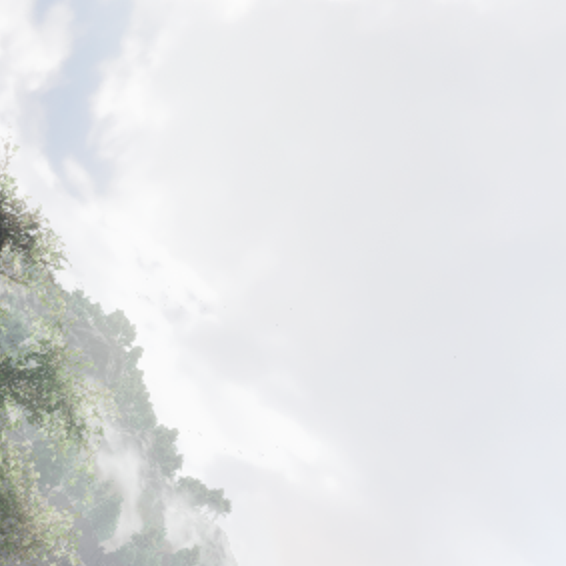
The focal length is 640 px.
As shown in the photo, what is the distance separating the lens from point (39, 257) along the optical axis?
6575 mm

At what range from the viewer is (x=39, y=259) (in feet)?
22.6

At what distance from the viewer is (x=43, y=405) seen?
6058mm

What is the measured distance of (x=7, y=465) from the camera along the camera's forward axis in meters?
8.29
